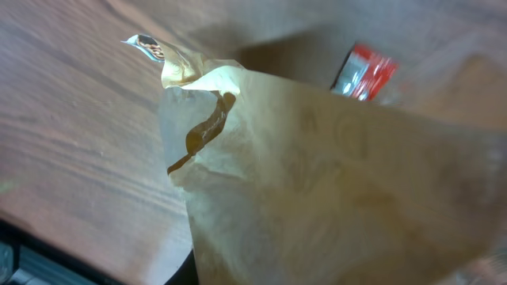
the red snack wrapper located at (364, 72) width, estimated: 3.5cm
